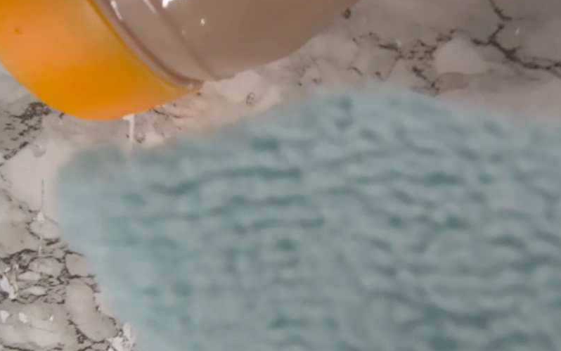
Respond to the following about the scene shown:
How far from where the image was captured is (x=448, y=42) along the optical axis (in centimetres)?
14.0

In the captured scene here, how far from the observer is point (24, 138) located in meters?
0.20

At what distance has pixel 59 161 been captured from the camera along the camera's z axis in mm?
192

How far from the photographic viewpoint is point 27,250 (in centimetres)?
19.9

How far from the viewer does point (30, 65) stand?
0.407 ft

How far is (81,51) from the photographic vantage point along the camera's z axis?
123 millimetres

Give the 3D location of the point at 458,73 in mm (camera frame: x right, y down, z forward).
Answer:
(53, -28, 139)

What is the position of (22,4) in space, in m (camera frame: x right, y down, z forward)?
(-0.053, -0.032, 0.119)

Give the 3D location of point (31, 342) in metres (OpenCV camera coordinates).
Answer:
(-0.096, 0.063, 0.200)

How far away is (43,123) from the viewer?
19.3cm

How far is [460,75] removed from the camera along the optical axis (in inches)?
5.46

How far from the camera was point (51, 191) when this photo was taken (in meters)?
0.19
